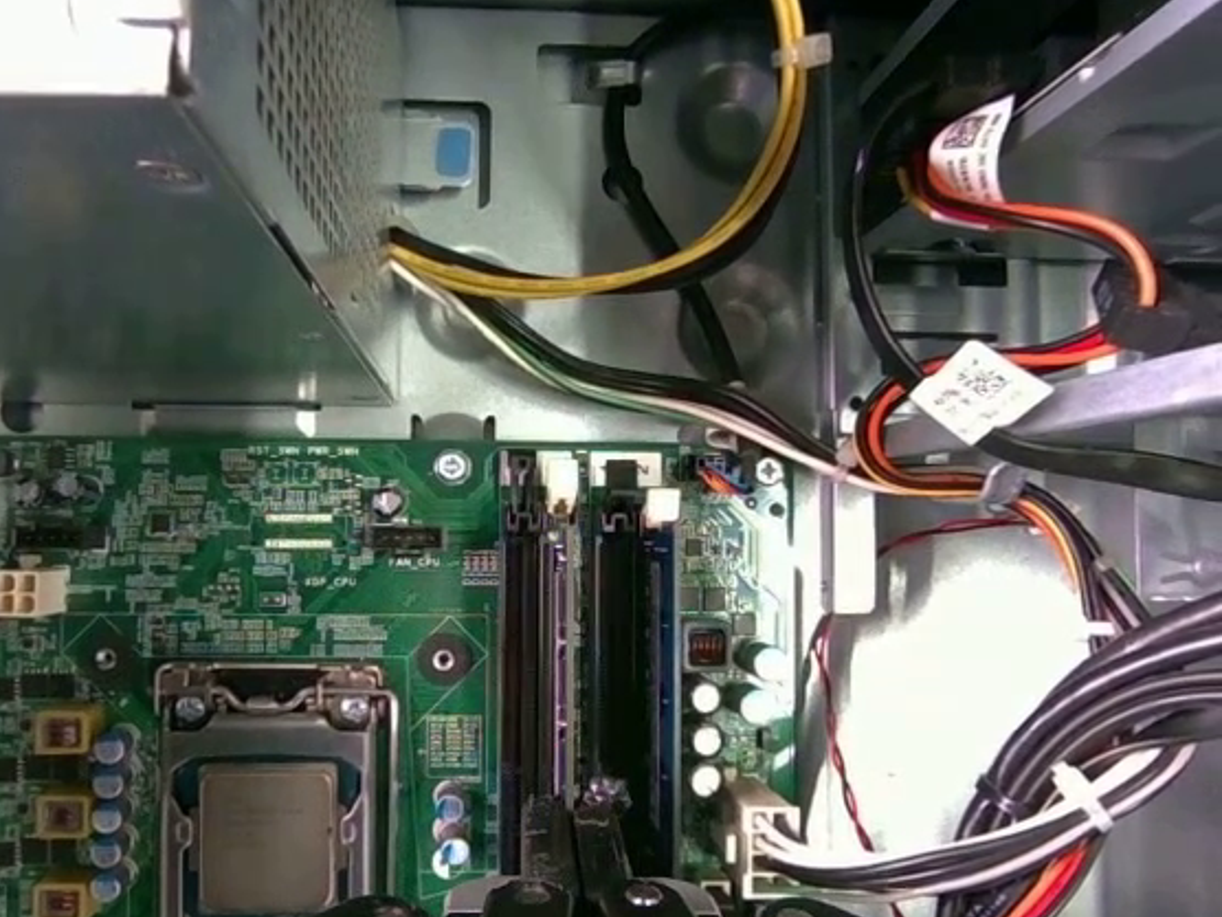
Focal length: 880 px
the square silver processor @ 267,819 aperture needed (mm) = 29
